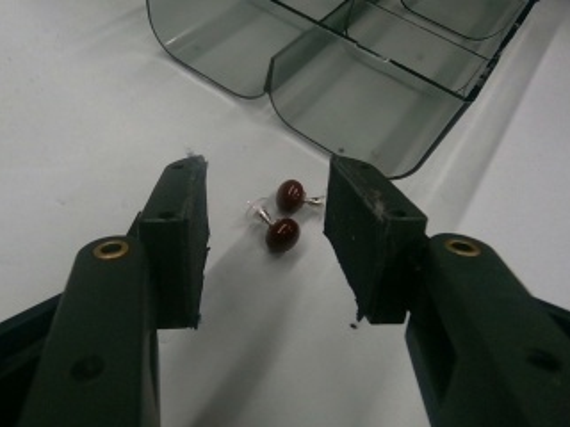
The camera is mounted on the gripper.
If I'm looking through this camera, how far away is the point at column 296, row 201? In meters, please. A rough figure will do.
0.13 m
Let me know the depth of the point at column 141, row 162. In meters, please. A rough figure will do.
0.13 m
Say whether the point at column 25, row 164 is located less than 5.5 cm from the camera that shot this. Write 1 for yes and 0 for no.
0
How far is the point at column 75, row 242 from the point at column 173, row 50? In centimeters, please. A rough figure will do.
10 cm
